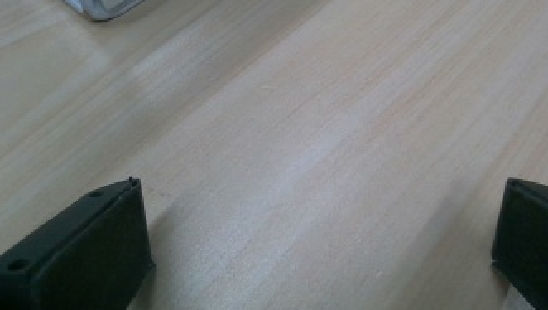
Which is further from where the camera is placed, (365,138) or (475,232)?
(365,138)

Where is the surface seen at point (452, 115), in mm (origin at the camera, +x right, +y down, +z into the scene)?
(78, -17, 155)

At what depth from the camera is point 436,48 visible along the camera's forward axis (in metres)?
0.174

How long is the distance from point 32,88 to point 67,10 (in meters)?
0.054

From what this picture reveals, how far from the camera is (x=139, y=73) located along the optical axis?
17.4cm

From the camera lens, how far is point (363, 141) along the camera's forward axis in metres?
0.150

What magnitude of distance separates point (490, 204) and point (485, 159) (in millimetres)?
20

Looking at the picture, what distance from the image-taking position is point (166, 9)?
0.196 metres

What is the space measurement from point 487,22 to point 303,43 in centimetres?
9.5

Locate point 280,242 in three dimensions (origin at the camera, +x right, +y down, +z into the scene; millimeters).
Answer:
(2, 32, 130)

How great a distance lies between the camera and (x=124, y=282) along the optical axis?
8.5 cm

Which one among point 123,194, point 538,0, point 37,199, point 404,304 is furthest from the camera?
point 538,0

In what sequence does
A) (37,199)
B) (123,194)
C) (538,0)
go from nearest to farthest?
1. (123,194)
2. (37,199)
3. (538,0)

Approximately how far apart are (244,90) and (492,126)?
110 millimetres

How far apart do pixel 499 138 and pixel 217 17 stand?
0.479ft

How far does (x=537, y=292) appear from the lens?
0.081 m

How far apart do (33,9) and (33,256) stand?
19.0 cm

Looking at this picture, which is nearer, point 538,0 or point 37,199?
point 37,199

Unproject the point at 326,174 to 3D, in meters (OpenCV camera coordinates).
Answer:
(0.021, 0.008, 0.143)

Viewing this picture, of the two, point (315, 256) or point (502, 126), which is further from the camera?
point (502, 126)

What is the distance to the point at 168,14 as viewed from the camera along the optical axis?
19.4cm

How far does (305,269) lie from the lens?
0.125 m

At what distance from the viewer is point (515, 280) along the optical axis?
3.45 inches
